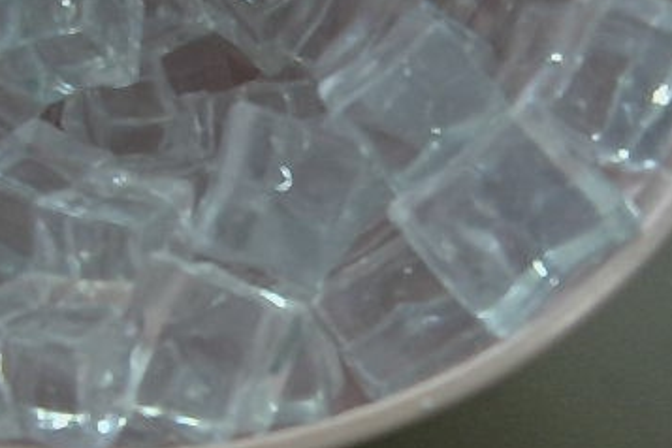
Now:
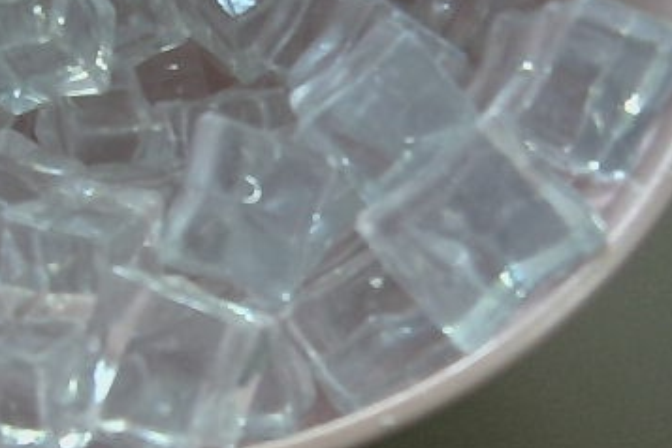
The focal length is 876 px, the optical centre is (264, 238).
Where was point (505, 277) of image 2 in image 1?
[538, 265]
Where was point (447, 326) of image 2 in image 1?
[481, 312]
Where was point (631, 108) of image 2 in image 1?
[659, 98]
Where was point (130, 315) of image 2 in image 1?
[166, 300]
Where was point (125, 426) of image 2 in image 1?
[159, 410]
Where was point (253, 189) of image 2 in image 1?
[284, 177]
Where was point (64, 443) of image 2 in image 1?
[102, 426]
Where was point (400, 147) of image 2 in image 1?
[427, 138]
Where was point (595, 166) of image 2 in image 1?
[625, 155]
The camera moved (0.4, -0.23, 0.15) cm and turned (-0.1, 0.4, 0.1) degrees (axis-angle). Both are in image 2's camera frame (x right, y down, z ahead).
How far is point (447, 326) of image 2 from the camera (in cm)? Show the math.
Same point in image 1: (481, 312)
Lens distortion: small
Without the rotation = (481, 312) rotated by (0.1, -0.4, -0.1) degrees = (475, 310)
Disparity in x = 475 - 447 = 28 px
Pixels from centre = 475 - 264 = 211 px
Depth = (focal length * move right - pixels from centre * move ahead) / disparity = (876 * 0.4 - 211 * 0.15) / 28 = (350.4 - 31.65) / 28 = 318.75 / 28 = 11.4 cm
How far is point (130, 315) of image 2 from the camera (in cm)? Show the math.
Same point in image 1: (166, 300)
Lens distortion: small
Without the rotation = (166, 300) rotated by (0.1, -0.4, -0.1) degrees = (160, 299)
Disparity in x = 160 - 130 = 30 px
Pixels from centre = 160 - 264 = -104 px
Depth = (focal length * move right - pixels from centre * move ahead) / disparity = (876 * 0.4 - (-104) * 0.15) / 30 = (350.4 - (-15.6)) / 30 = 366 / 30 = 12.2 cm
